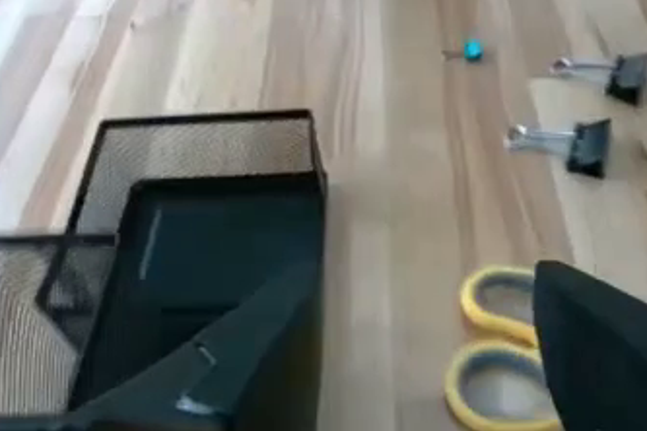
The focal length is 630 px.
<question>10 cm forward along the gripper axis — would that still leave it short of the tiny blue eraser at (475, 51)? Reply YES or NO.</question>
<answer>YES</answer>
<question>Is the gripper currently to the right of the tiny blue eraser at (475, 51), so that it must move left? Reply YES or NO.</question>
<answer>NO</answer>
